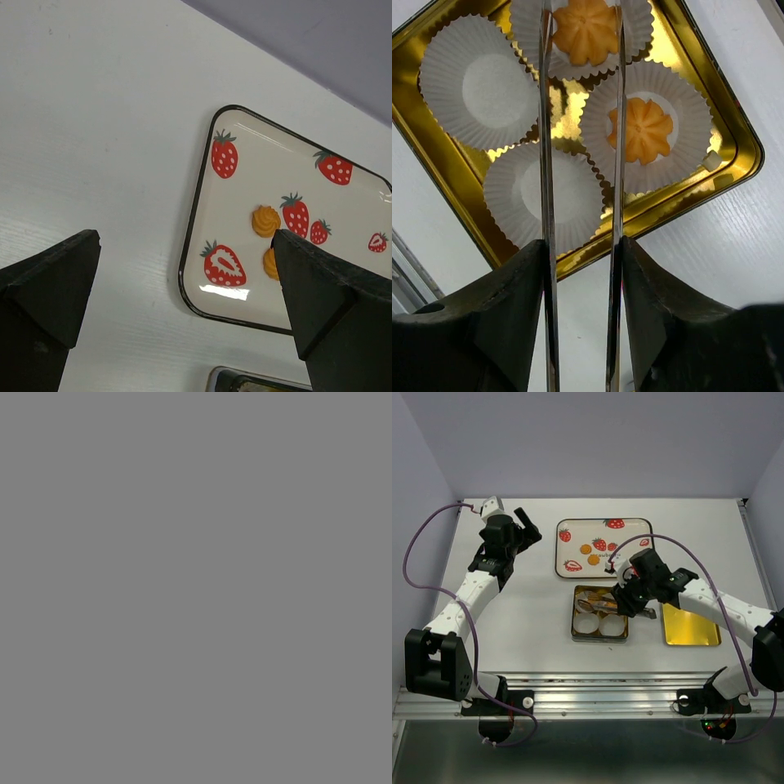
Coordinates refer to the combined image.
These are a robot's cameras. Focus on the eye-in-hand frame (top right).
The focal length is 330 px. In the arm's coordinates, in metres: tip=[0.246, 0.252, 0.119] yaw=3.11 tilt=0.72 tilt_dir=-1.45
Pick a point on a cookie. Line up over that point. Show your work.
Cookie: pixel (585, 33)
Where the gripper would land: (600, 214)
Offset right in the picture ≈ -0.009 m
Offset up in the picture ≈ 0.115 m
Picture right, in the arm's axes = (cos(yaw), sin(yaw)) = (cos(3.11), sin(3.11)) = (-1.000, 0.032)
Picture up, in the arm's axes = (-sin(yaw), cos(yaw)) = (-0.032, -1.000)
Move = offset right * picture right + offset up * picture up = -0.009 * (-1.000, 0.032) + 0.115 * (-0.032, -1.000) = (0.005, -0.115) m
Target = tip + move = (0.246, 0.252) + (0.005, -0.115) = (0.251, 0.137) m
Distance to move = sqrt(0.005^2 + (-0.115)^2) = 0.115 m
Lined up to begin with (within 0.02 m)? 0.115 >= 0.02, so no
